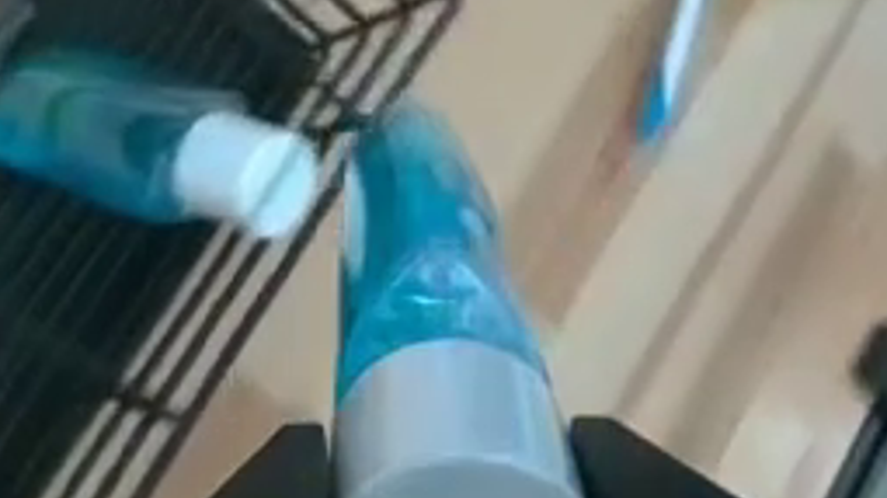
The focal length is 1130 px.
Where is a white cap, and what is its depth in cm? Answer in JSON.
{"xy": [248, 168], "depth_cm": 22.8}
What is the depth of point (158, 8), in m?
0.314
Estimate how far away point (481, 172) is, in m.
0.365
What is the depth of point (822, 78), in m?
0.432
